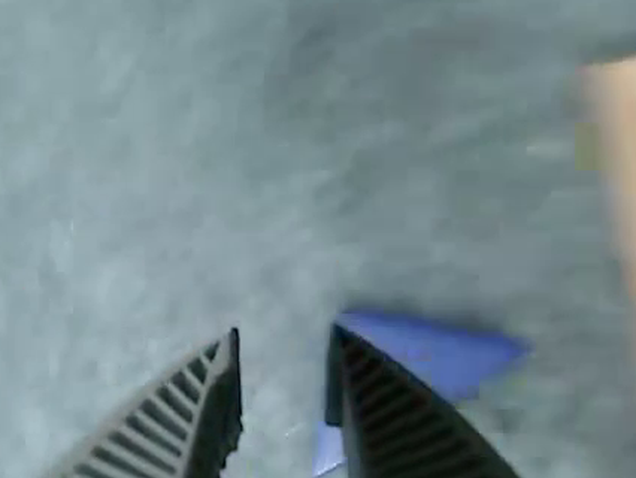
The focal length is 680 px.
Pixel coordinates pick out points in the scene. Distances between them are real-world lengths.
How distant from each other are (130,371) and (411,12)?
0.115m

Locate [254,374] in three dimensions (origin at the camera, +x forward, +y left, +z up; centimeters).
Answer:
(17.7, 1.7, -3.6)

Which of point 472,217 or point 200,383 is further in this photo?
point 472,217

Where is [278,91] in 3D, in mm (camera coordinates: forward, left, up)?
(165, 10, 36)

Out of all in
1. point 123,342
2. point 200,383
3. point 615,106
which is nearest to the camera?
point 200,383

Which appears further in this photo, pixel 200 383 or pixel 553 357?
pixel 553 357

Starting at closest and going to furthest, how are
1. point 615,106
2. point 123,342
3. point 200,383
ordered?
point 200,383 → point 615,106 → point 123,342

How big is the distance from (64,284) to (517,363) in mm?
119

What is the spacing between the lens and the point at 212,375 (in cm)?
10.6

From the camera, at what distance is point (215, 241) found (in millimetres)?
173

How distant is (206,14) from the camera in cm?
16.4

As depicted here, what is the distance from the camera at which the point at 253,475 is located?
0.181m

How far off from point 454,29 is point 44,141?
106 millimetres

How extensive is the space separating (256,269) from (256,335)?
17mm

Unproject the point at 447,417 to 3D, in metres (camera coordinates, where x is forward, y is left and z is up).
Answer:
(0.099, -0.019, -0.026)

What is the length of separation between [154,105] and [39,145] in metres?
0.034

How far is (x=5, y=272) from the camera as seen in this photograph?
18.1 cm

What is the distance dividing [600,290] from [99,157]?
0.130 metres

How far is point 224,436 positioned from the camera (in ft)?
0.358

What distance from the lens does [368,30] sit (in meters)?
0.162

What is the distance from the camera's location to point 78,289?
17.7cm

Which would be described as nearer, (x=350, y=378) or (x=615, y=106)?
(x=350, y=378)

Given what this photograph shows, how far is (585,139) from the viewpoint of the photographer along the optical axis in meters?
0.164
